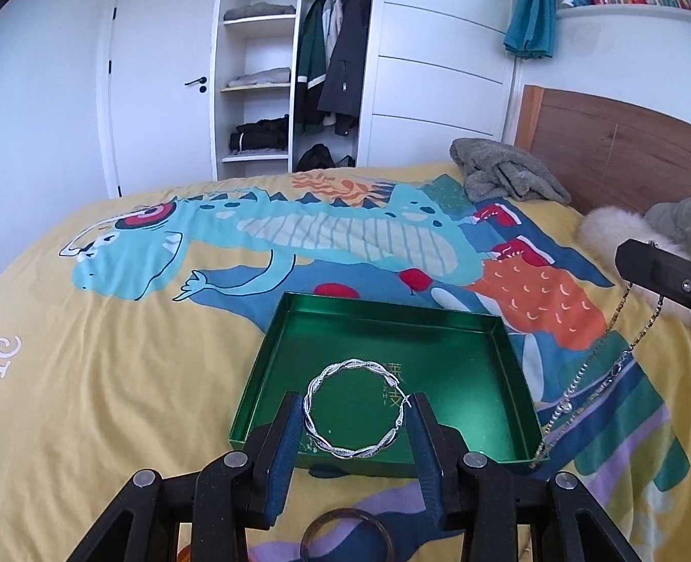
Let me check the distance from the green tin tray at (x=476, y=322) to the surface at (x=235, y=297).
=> Straight line: 34.5 cm.
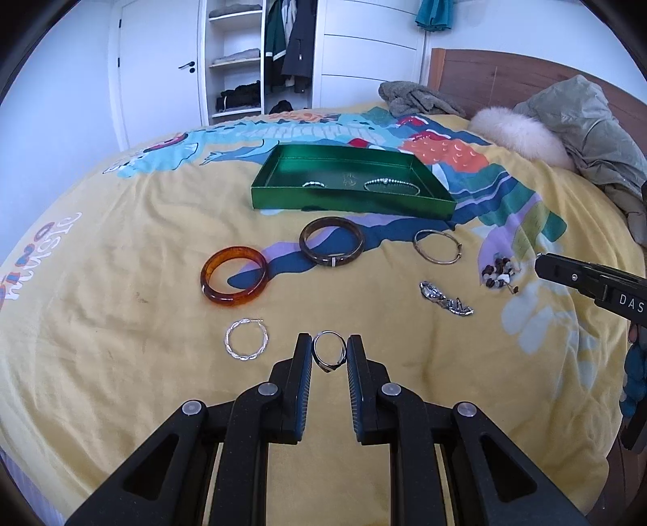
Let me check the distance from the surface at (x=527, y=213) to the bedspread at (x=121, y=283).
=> Straight line: 62.6 cm.
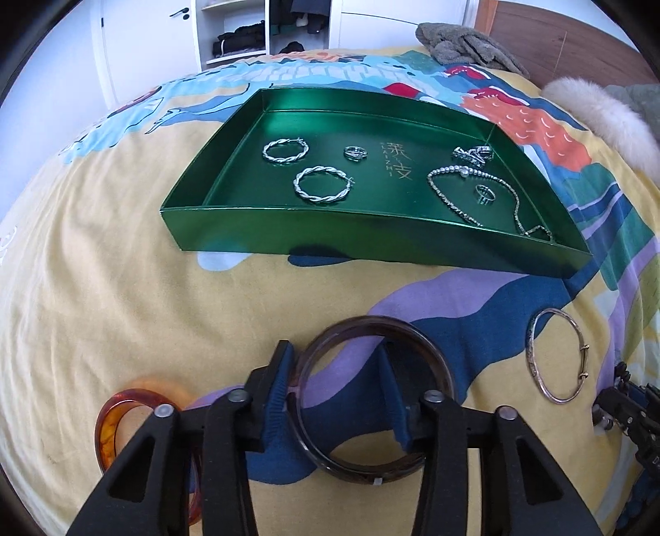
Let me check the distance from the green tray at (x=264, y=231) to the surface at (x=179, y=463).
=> Straight line: 10.9 cm.
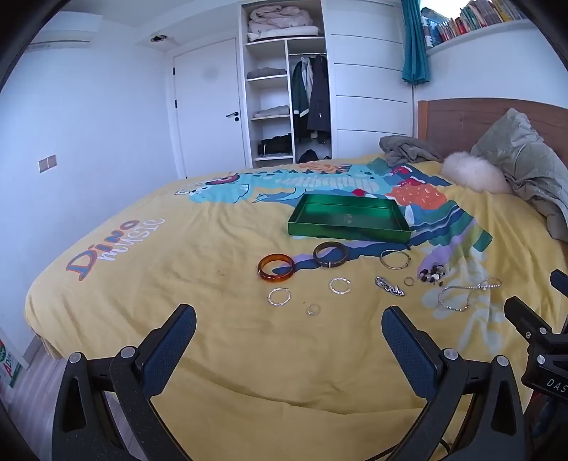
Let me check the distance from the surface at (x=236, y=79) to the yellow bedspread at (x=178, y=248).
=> Straight line: 227.8 cm.
